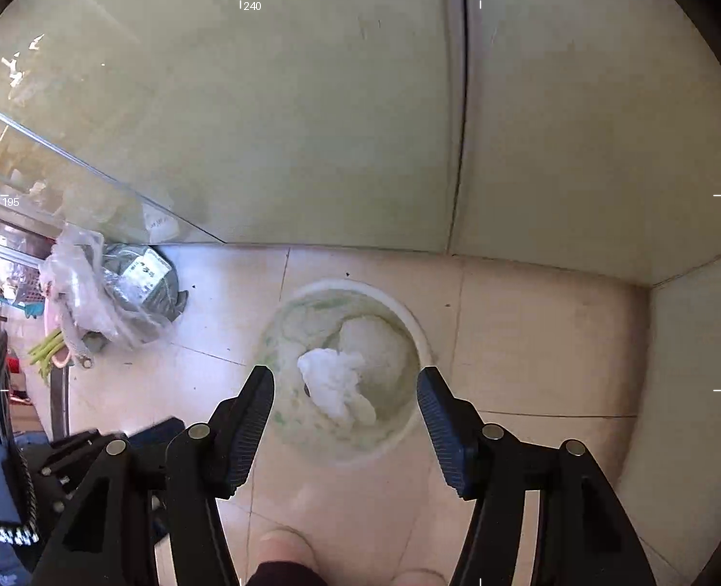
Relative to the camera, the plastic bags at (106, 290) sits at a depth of 39 cm.
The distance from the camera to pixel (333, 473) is 39 cm.
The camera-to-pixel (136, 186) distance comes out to 21 cm.
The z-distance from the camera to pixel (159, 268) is 48 cm.
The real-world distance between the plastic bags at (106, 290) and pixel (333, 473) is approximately 50 cm.
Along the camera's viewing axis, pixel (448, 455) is 7 cm out.
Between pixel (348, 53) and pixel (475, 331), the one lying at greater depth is pixel (475, 331).
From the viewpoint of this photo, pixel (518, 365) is 32 cm away.
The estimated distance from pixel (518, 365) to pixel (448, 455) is 31 cm.
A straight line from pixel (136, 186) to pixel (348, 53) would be 25 cm long.
